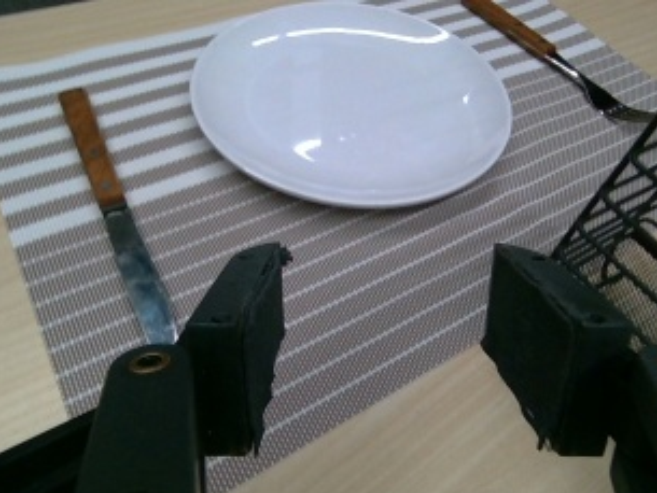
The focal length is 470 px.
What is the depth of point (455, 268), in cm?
24.7
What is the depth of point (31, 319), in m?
0.209
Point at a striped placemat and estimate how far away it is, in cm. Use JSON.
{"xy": [388, 272], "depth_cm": 24.1}
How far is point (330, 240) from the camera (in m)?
0.249
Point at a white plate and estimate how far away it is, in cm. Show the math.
Pixel: (354, 104)
Edge pixels: (189, 94), (512, 117)
Apparent span = √((512 − 189)² + (117 − 94)²) = 324 px
Physical span ≈ 19.9 cm
Distance from the camera = focal length × physical span / apparent span = 470 × 19.9 / 324 = 28.9 cm
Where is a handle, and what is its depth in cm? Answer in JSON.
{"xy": [74, 97], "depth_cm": 28.0}
